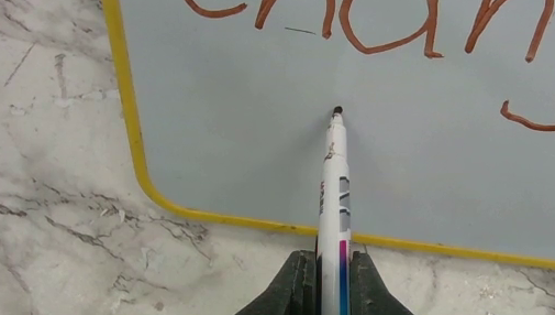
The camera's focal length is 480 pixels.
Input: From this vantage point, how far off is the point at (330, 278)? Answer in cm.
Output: Around 12.9 cm.
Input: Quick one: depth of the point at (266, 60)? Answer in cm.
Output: Around 19.0 cm.
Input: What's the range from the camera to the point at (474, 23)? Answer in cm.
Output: Around 16.6 cm.
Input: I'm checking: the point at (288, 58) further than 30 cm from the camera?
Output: No.
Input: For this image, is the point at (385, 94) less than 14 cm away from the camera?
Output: No.
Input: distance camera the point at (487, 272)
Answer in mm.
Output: Around 257 mm.
